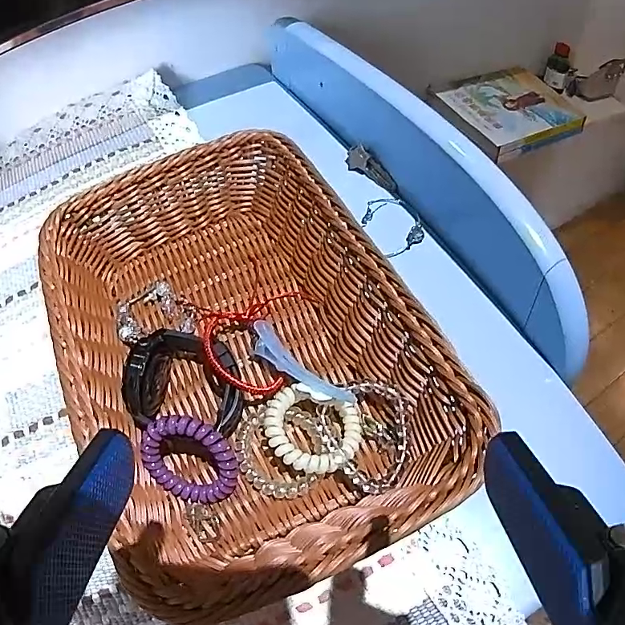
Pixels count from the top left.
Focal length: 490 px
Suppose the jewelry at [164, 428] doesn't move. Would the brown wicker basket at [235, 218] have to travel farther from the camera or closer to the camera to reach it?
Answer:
closer
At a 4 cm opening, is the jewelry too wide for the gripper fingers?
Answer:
yep
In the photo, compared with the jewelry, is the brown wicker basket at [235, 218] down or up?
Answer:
up
